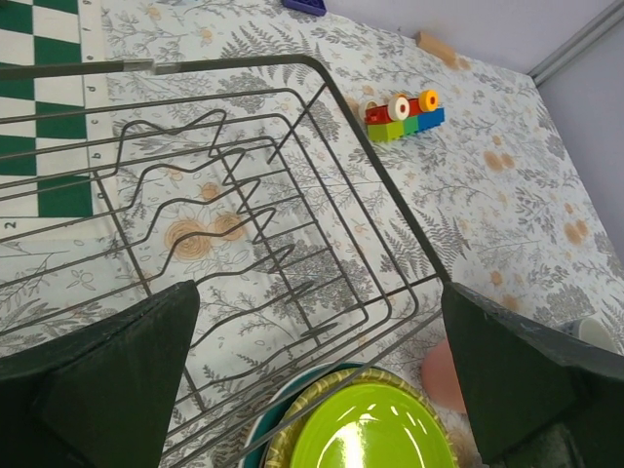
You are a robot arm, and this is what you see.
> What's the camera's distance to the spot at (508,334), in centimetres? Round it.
9 cm
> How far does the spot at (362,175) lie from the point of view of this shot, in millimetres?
504 mm
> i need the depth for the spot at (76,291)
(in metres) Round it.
0.31 m
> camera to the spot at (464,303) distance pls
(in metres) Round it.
0.12 m
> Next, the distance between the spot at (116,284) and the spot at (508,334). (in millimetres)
307 mm
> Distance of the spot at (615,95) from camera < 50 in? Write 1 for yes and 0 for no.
1
